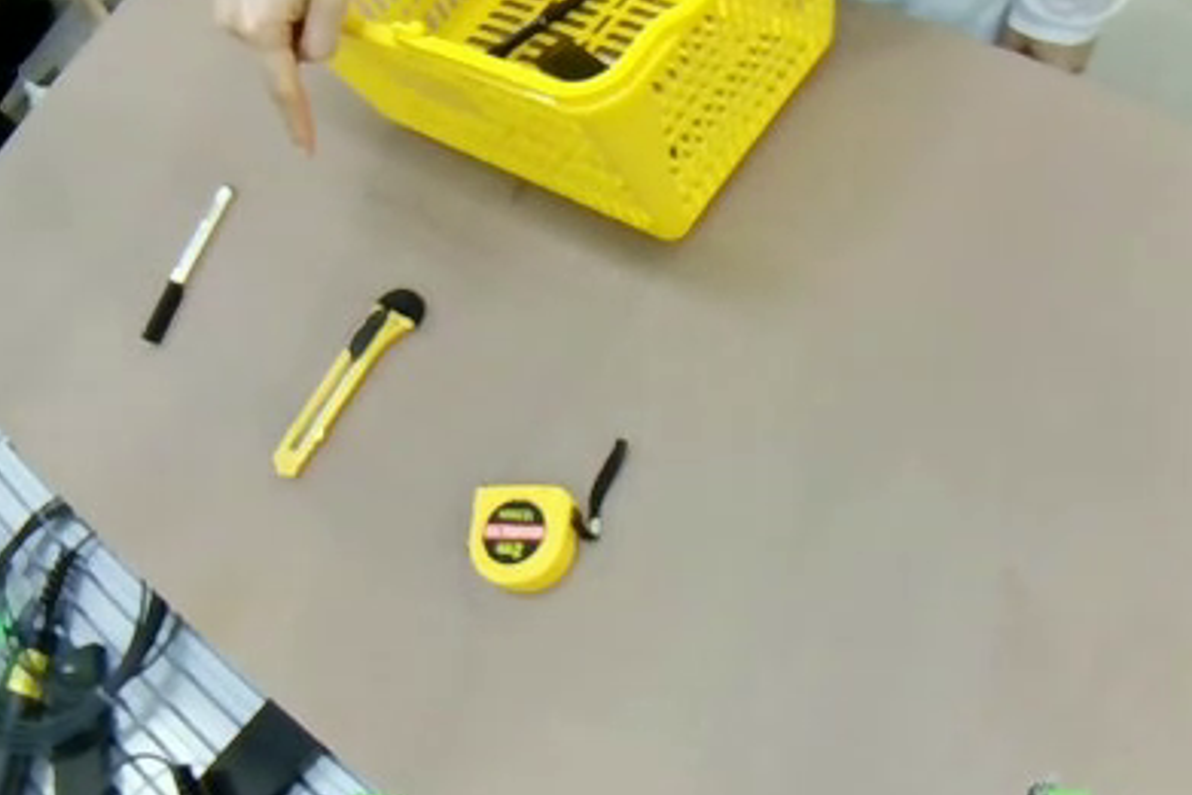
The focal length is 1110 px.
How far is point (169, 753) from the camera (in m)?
0.79
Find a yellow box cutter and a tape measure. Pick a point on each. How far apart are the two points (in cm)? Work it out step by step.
Yellow box cutter: pixel (397, 309), depth ≈ 69.5 cm
Tape measure: pixel (528, 528), depth ≈ 60.3 cm
Gap across the image ≈ 17.2 cm
Depth gap = 69.5 - 60.3 = 9.2 cm
Straight-line distance = sqrt(gap across the image^2 + depth gap^2) = sqrt(17.2^2 + 9.2^2) = 19.5 cm
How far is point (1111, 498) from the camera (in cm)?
56.1
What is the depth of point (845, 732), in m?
0.55
